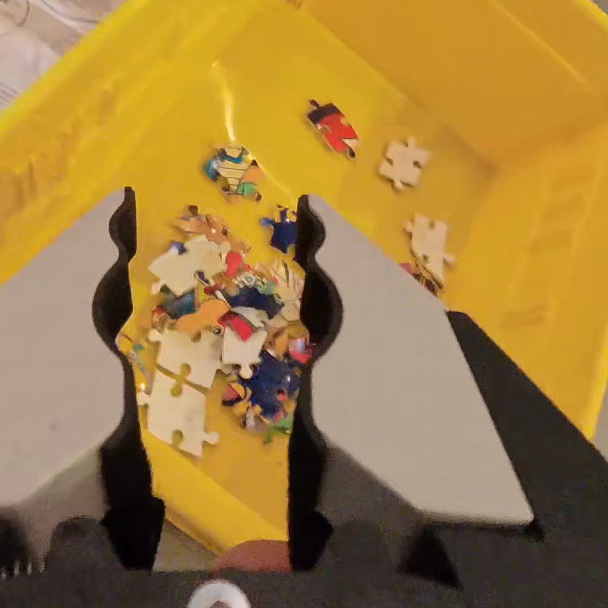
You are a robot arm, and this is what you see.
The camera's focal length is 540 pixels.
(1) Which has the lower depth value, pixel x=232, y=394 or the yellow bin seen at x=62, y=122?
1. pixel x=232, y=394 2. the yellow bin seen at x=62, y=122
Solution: 2.
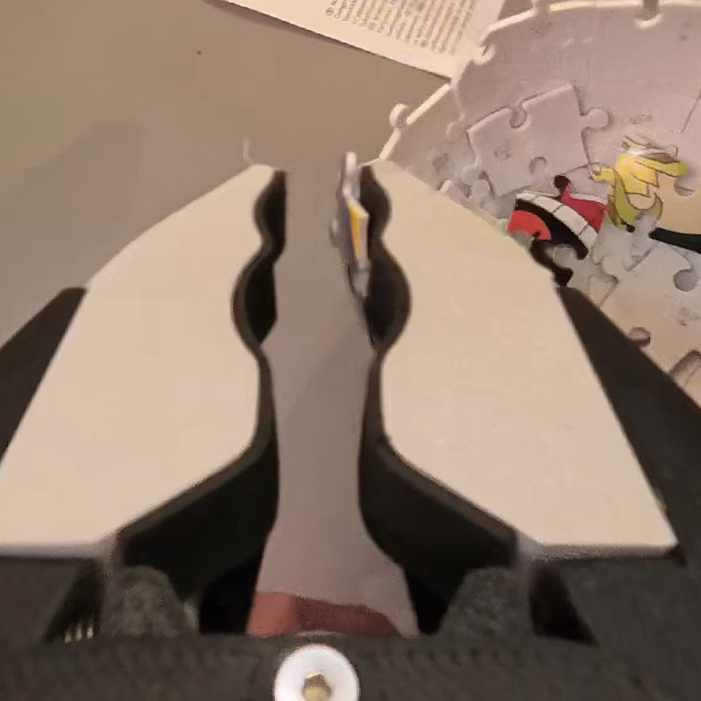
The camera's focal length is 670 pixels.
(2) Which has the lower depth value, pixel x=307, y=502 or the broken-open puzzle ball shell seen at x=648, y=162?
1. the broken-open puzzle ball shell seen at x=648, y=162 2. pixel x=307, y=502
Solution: 1.
